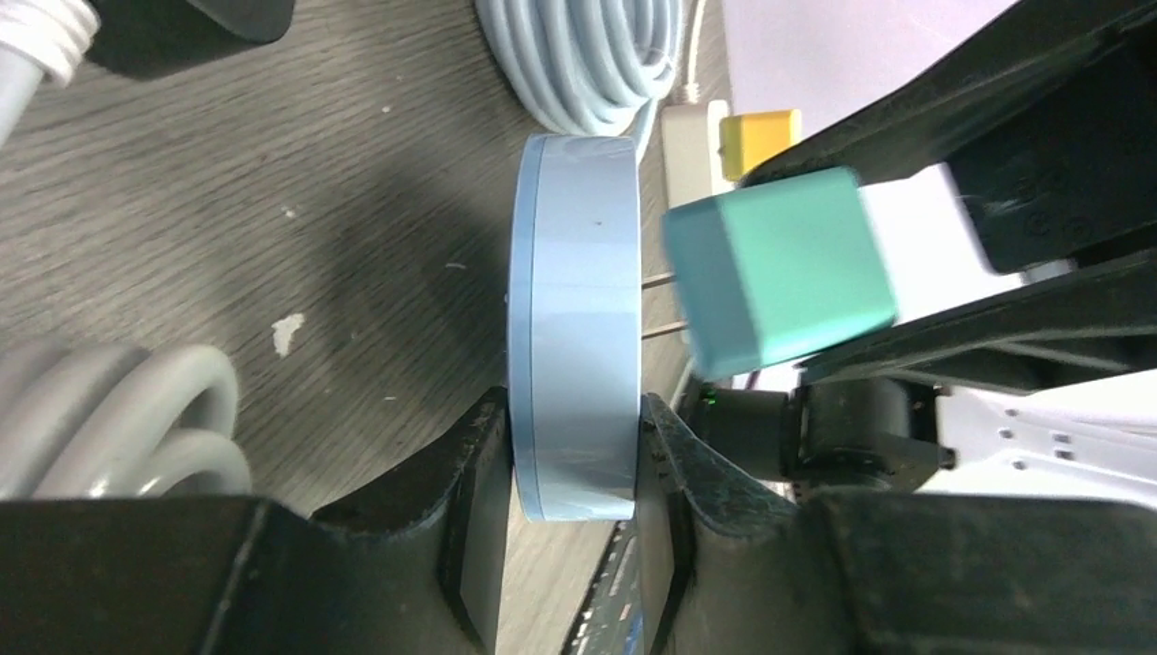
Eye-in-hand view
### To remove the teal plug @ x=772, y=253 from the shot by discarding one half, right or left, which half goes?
right

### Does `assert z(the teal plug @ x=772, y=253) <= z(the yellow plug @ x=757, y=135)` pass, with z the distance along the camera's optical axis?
yes

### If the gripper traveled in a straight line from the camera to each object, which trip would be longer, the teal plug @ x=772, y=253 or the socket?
the socket

